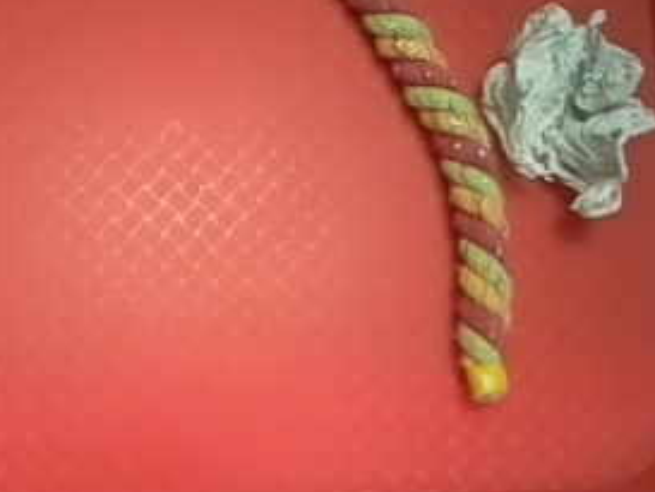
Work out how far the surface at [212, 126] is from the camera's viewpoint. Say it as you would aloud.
Two hundred ninety-three millimetres
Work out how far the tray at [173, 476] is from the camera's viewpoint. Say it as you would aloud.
Two hundred sixty-eight millimetres
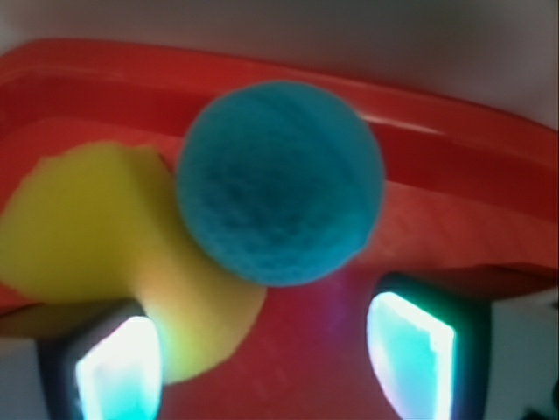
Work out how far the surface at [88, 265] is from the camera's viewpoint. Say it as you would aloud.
Seventy millimetres
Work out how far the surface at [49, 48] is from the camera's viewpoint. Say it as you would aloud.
Ninety-two millimetres
